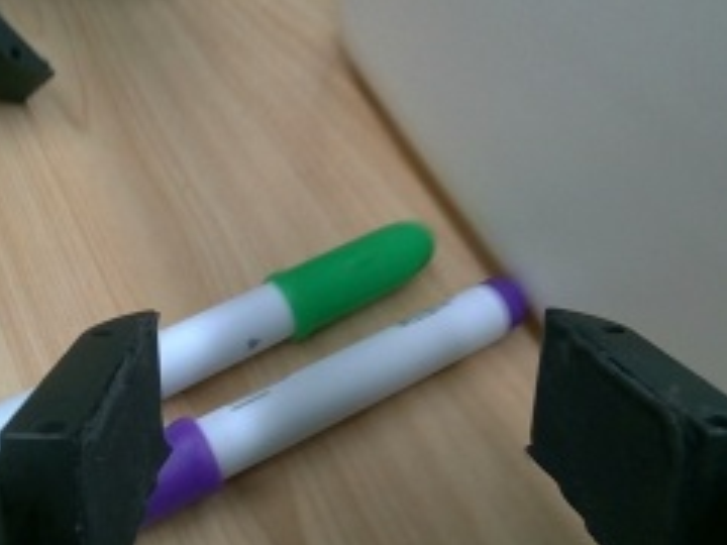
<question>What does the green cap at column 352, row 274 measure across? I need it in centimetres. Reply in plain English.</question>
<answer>The true width of the green cap at column 352, row 274 is 1.5 centimetres.</answer>
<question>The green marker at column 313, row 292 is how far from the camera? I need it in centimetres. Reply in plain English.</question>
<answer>From where the picture was taken, the green marker at column 313, row 292 is about 15.8 centimetres away.</answer>
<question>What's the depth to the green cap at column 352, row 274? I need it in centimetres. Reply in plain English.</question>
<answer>From the viewpoint of this photo, the green cap at column 352, row 274 is 16.3 centimetres away.</answer>
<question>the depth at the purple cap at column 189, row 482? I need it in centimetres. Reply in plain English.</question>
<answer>In camera coordinates, the purple cap at column 189, row 482 has a depth of 13.3 centimetres.</answer>
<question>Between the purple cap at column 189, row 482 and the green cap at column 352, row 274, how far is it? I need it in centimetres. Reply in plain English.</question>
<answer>From the green cap at column 352, row 274 to the purple cap at column 189, row 482 it is 6.4 centimetres.</answer>
